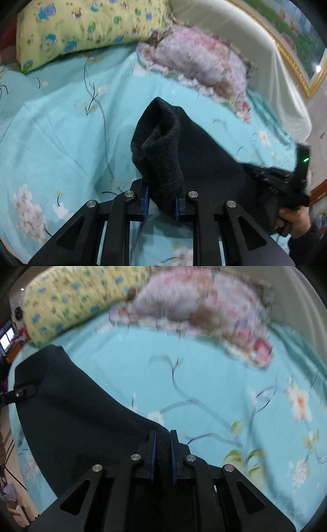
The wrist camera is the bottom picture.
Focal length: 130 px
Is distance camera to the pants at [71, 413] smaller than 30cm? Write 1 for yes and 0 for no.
1
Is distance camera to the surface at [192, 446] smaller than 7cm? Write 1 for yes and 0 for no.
0
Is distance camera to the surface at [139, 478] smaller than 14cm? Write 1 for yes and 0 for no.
1
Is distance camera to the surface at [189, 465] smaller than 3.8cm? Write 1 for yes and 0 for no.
0
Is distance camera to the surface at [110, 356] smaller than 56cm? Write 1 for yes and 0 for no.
1
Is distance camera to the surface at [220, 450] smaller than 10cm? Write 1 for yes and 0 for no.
0
